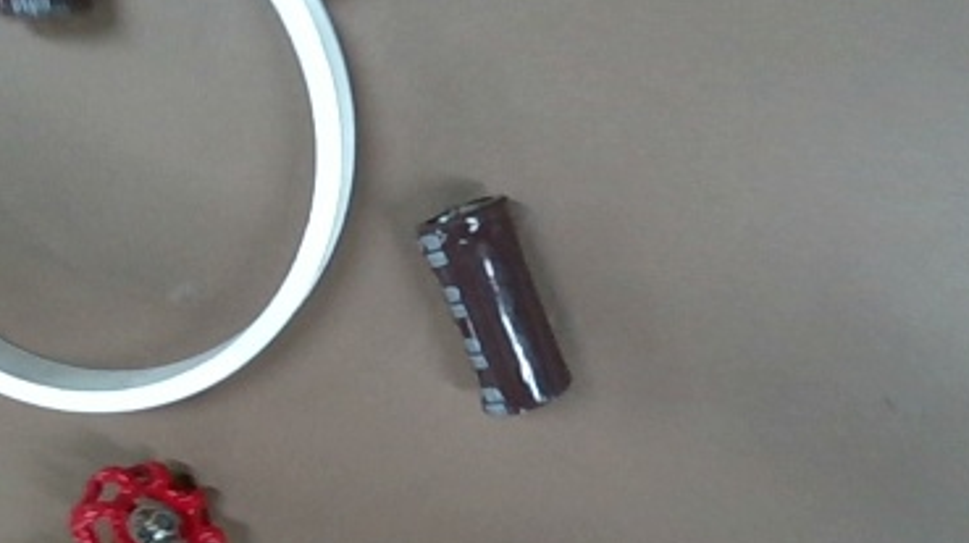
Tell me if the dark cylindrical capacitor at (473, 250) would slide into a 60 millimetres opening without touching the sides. yes
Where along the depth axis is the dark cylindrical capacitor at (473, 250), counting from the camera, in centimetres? 30 centimetres
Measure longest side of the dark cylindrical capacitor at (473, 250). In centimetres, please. 6 centimetres
